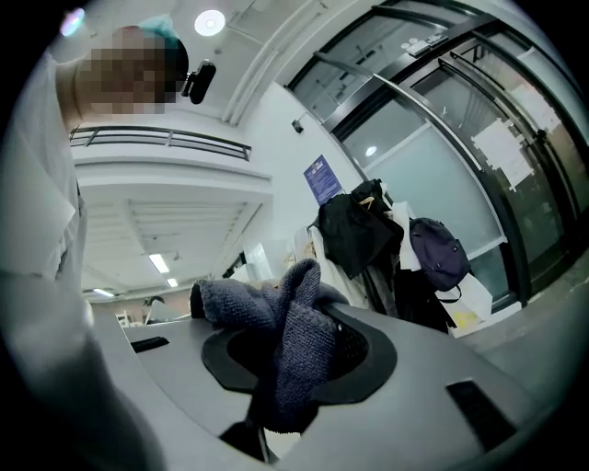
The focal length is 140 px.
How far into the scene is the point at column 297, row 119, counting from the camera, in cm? 147
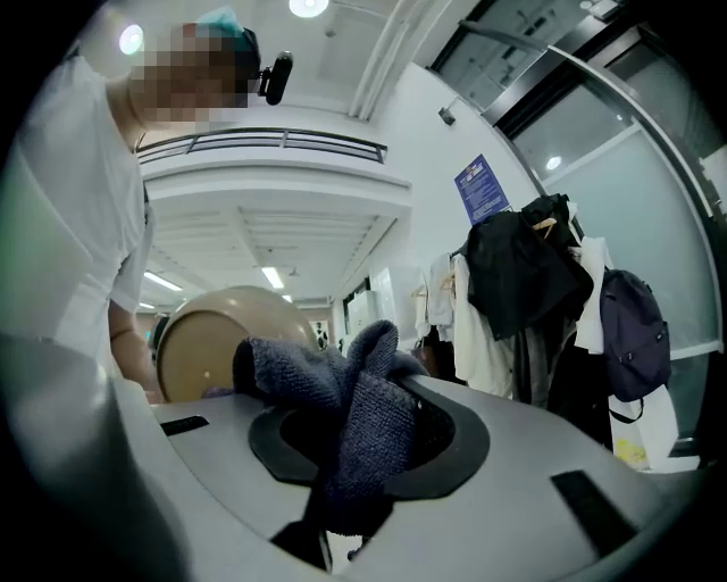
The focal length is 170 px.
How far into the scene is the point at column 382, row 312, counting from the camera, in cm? 169
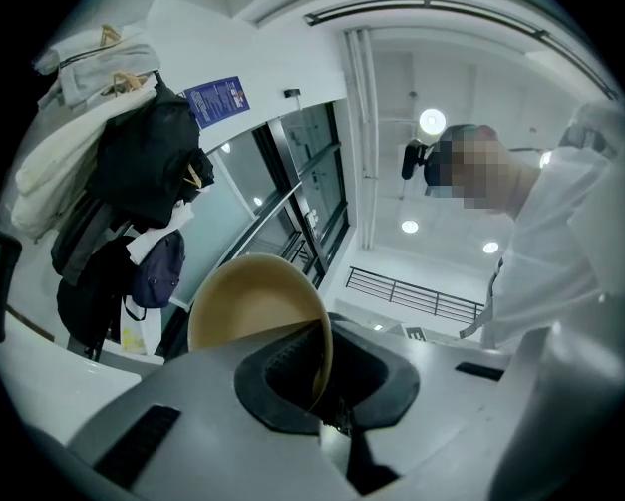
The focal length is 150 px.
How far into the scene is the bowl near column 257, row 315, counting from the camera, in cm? 13
